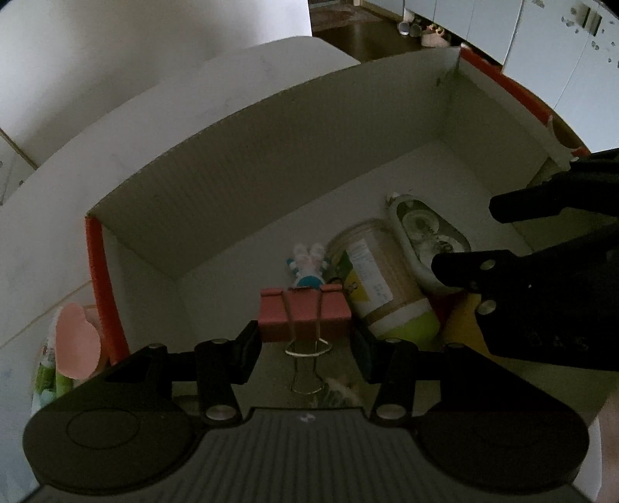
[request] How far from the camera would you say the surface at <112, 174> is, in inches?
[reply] 10.2 in, roughly.
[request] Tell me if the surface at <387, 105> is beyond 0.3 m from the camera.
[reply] nope
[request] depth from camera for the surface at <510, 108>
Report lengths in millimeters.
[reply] That's 137 mm.
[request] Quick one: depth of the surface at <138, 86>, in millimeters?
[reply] Roughly 785 mm.
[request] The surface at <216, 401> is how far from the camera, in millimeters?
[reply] The camera is 65 mm from the surface at <216, 401>.
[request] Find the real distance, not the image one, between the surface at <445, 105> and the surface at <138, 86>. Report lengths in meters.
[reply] I'd say 1.080 m.
